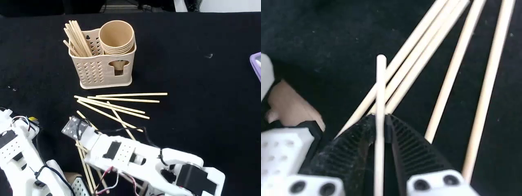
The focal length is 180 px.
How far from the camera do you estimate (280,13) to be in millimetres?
127

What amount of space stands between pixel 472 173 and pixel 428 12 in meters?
0.108

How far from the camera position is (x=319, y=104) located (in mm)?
131

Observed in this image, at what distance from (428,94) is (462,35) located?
4.2 cm

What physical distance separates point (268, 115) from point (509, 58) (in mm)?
167

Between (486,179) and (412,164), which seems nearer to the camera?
(412,164)

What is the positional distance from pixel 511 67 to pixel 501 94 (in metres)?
0.017

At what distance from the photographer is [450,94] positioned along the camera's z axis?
12.0 cm

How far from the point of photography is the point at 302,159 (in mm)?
124

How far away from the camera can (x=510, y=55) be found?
0.373 ft

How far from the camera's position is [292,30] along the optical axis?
12.8cm

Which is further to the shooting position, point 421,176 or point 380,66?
point 380,66

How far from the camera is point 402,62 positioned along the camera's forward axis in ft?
0.401

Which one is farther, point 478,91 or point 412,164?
point 478,91

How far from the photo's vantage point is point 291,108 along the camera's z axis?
133mm

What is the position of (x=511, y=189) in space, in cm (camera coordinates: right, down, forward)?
(8.1, 6.2, 12.1)

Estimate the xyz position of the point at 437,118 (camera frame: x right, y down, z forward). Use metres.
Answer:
(0.032, 0.016, 0.122)

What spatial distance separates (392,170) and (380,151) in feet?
0.052

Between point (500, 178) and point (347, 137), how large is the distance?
10.2cm

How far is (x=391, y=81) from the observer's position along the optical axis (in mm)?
124

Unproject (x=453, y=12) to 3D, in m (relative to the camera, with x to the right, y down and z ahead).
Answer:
(0.040, -0.051, 0.115)
